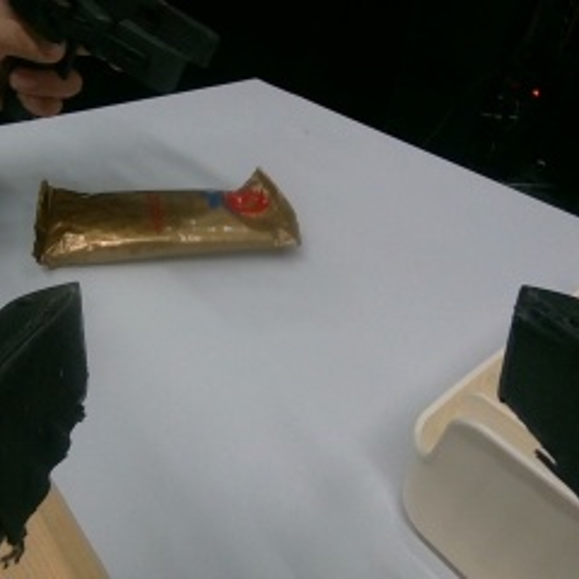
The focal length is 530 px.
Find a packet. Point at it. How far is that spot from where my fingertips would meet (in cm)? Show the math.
Where the fingertips would meet: at (281, 319), depth ≈ 11.2 cm
Packet: at (114, 225), depth ≈ 38.2 cm
Forward = object depth − fingertip depth = 38.2 − 11.2 = 27.0 cm
Right of the fingertips ≈ -10.0 cm
Down from the fingertips ≈ -5.3 cm
Straight-line distance = √(forward² + right² + down²) = √(27.0² + (-10.0)² + (-5.3)²) = 29.3 cm
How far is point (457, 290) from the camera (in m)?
0.386
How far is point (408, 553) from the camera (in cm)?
23.0
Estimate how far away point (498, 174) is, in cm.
195.4
